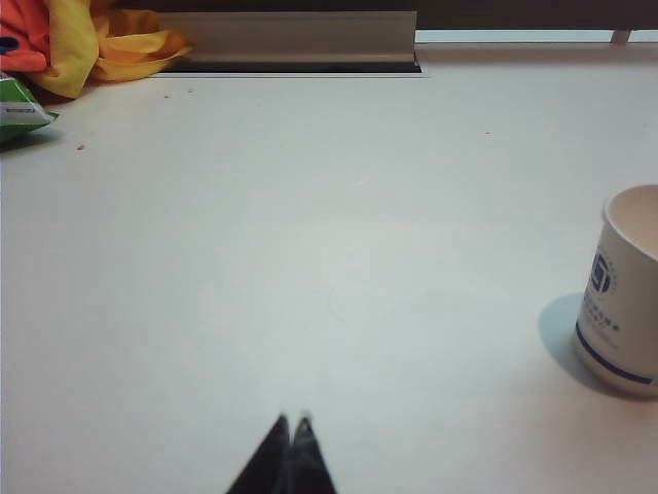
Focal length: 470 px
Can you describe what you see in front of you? I see a mostly empty white tabletop, with a paper cup standing at the right edge of the view. In the far left corner there is some crumpled orange and yellow material and part of a shiny green packet. The dark tips of my gripper show at the bottom.
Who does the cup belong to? I can't tell from the photo.
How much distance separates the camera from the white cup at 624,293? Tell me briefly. Its depth is about 20.6 cm.
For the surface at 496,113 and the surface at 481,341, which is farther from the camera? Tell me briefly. The surface at 496,113, I'd say.
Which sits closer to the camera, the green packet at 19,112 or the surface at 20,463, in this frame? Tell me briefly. That's the surface at 20,463.
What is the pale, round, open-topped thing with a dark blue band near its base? It's a paper cup with a blue printed logo.
